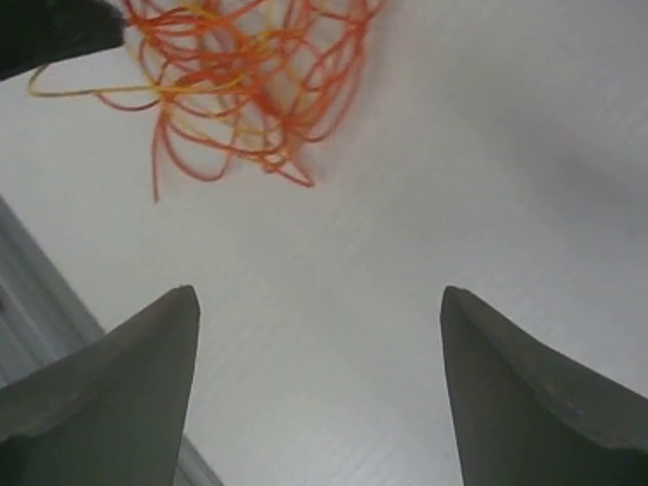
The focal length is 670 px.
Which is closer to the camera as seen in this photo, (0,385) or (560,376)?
(560,376)

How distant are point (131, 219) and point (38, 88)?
0.090m

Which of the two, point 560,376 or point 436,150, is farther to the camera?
point 436,150

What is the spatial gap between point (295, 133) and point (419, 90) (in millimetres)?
57

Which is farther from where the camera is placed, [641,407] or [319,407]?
[319,407]

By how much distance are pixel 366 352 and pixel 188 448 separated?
0.116m

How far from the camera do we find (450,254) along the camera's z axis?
0.860 feet

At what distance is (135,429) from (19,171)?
1.002 feet

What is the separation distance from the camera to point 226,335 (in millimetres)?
316

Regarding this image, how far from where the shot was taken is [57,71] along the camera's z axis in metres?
0.341

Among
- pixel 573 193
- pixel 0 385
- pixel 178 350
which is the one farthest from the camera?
pixel 0 385

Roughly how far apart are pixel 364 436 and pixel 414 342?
0.050 metres

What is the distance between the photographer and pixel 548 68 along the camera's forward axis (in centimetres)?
23.7

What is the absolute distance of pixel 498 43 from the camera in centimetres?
24.3

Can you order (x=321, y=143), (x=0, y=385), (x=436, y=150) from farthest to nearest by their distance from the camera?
(x=0, y=385)
(x=321, y=143)
(x=436, y=150)

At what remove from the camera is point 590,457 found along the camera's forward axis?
68mm

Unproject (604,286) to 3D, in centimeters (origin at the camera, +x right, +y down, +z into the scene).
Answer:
(10.0, 1.6, 23.8)

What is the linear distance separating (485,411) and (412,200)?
0.160m

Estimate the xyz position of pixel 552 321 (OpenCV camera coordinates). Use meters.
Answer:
(0.085, 0.029, 0.248)

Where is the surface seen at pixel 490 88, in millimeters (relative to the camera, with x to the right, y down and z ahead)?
(62, -57, 247)

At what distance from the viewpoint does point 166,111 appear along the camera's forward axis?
1.029ft

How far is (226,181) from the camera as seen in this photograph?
0.304 meters

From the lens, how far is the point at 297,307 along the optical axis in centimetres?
29.6
